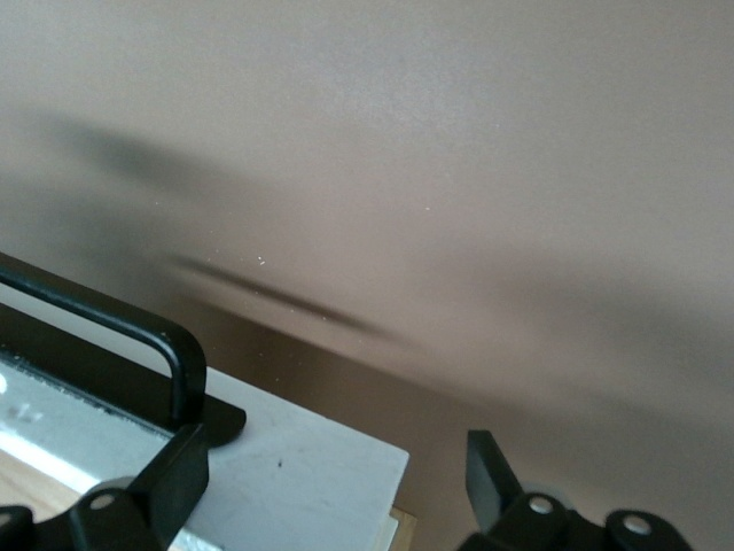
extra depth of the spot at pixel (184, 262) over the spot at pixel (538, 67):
9.4 centimeters
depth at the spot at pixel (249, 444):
17.0 centimeters
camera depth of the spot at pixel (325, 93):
27.9 centimeters
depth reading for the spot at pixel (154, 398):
17.2 centimeters
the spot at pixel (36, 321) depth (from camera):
19.9 centimeters
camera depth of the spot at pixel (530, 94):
24.6 centimeters
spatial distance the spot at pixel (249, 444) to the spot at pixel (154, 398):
4.2 centimeters
